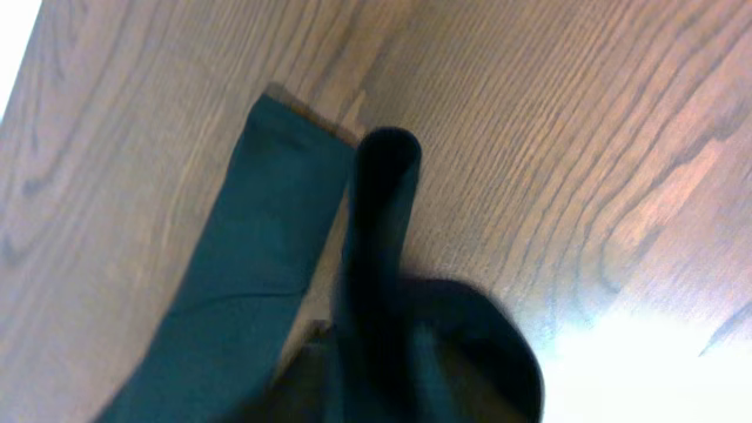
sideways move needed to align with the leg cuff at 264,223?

8.1 cm to the left, more or less.

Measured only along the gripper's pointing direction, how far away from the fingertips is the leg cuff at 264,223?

Something like 18.2 cm.

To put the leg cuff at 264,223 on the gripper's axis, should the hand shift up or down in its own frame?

It's down.

